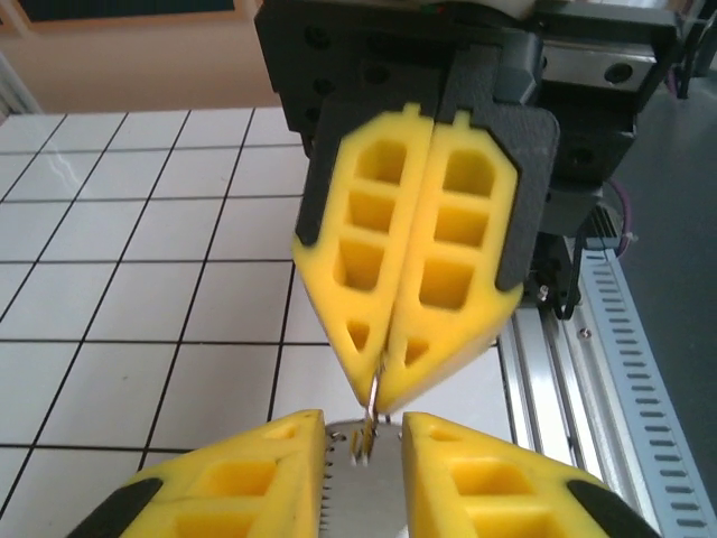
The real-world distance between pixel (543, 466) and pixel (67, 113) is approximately 92.2 cm.
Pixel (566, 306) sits 40.8 cm from the camera.
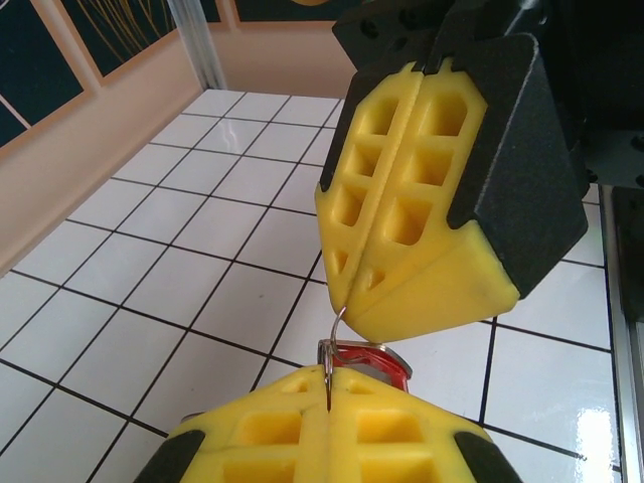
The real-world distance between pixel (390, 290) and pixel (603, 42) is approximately 7.5 cm.
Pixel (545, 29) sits 8.3 cm from the camera.
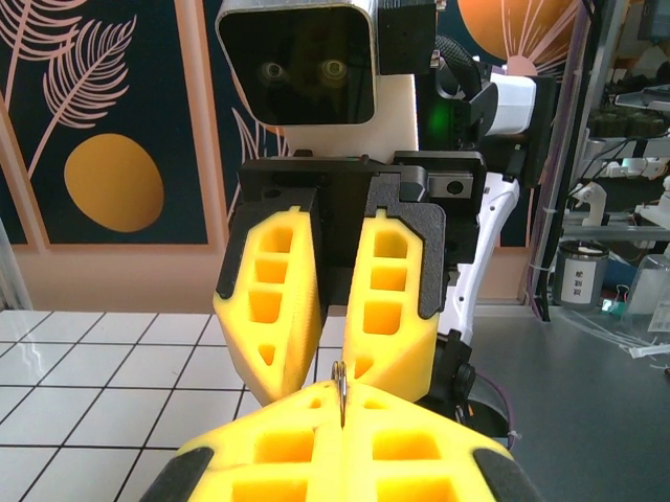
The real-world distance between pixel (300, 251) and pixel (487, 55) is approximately 63.6 cm.
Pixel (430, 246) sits 12.8 cm from the camera.
